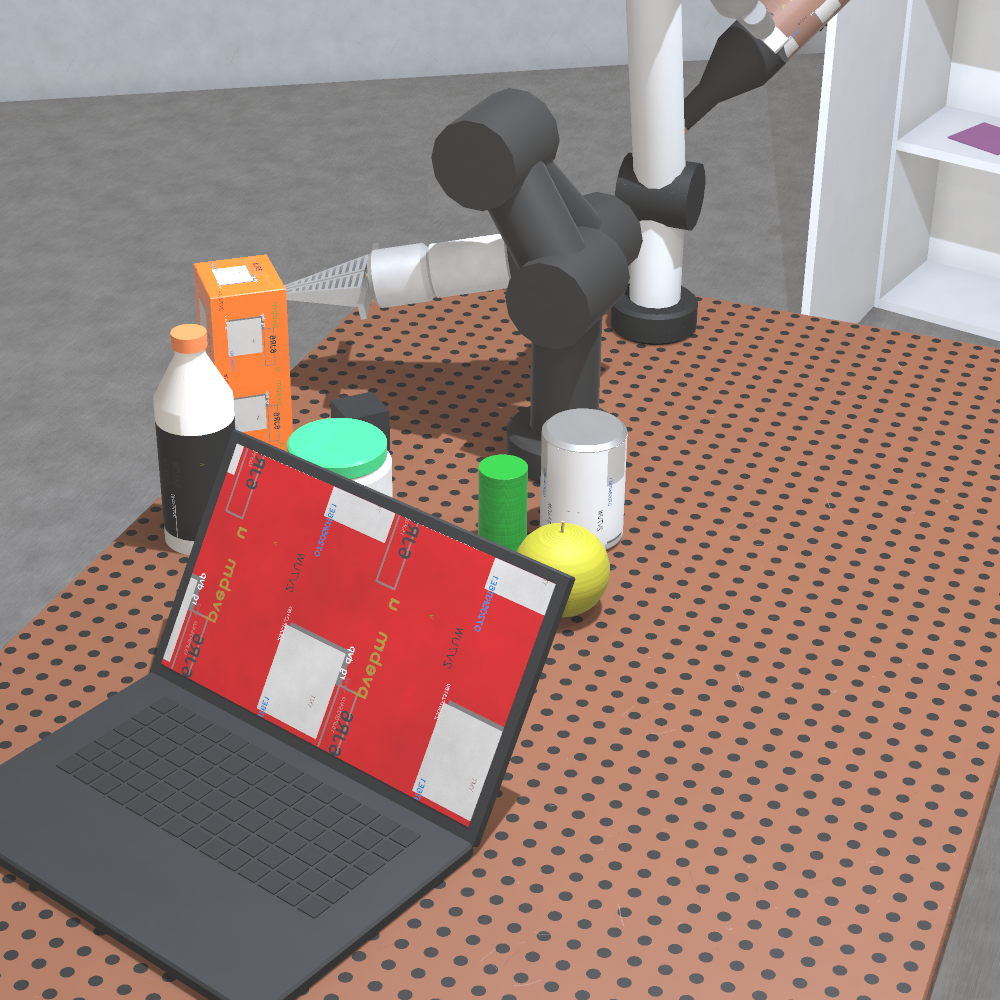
Is the box located at (249, 341) out past 3 metres from the camera? Return a boolean.
False
Estimate depth: the bottle located at (752, 57). (Unit: m)
2.43 metres
Which is the far one, the cylinder located at (503, 500) or the spot at (282, 866)?
The cylinder located at (503, 500)
Compare the spot at (93, 252) with the spot at (326, 793): which one is closer to the camera?
The spot at (326, 793)
If I drew a straight line from the laptop located at (290, 734) to the spot at (326, 793), how long would it be, in m?
0.07 metres
